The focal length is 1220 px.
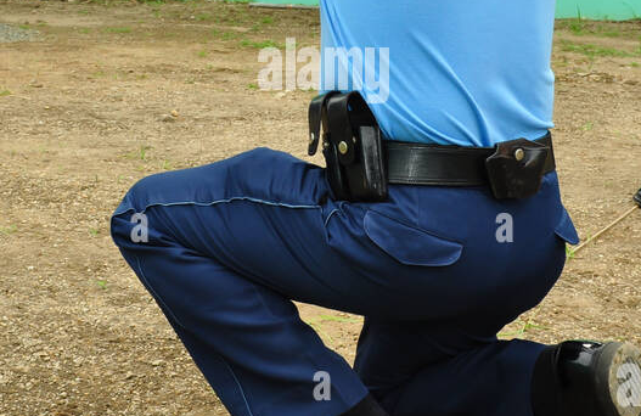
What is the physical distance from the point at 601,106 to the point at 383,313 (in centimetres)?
524

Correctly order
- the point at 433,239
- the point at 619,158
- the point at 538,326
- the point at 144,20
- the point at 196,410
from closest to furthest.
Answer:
the point at 433,239 → the point at 196,410 → the point at 538,326 → the point at 619,158 → the point at 144,20

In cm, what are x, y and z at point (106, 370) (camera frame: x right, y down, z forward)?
(-51, 39, 295)

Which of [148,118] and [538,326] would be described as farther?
[148,118]

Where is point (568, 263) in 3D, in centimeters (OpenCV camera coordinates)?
(78, 17, 386)

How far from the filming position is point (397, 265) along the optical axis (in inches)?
81.2

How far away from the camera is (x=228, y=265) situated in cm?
218

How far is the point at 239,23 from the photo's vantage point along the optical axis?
464 inches

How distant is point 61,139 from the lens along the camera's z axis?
5.71 m

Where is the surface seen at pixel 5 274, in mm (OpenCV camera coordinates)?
(-940, 196, 3658)

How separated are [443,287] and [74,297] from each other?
64.9 inches

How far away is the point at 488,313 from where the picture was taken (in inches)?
89.7

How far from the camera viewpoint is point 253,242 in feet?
7.05

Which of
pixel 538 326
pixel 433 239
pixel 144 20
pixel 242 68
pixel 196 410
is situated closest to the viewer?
pixel 433 239

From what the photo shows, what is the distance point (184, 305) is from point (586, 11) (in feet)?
36.5

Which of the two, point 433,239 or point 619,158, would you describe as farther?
point 619,158

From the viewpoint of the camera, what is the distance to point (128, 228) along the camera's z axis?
2.22 meters

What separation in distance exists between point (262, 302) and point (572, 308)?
150cm

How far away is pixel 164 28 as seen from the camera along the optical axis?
11.0 metres

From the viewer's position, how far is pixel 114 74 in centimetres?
788

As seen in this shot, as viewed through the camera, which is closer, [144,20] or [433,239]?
[433,239]

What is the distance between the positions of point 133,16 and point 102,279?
8.85 metres

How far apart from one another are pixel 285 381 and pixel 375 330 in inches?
15.5
